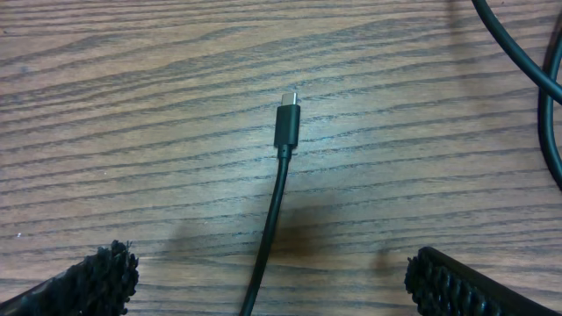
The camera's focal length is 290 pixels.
Query: Along the tool's pointing axis, how far past the tip is the charger at x=287, y=127 (meters)? No need to be exact.
Result: 0.06m
Query: Lining up with the charger at x=287, y=127 — what's the left/right and up/down move for the gripper (meters)? No need to be exact.
Result: right 0.00m / up 0.03m
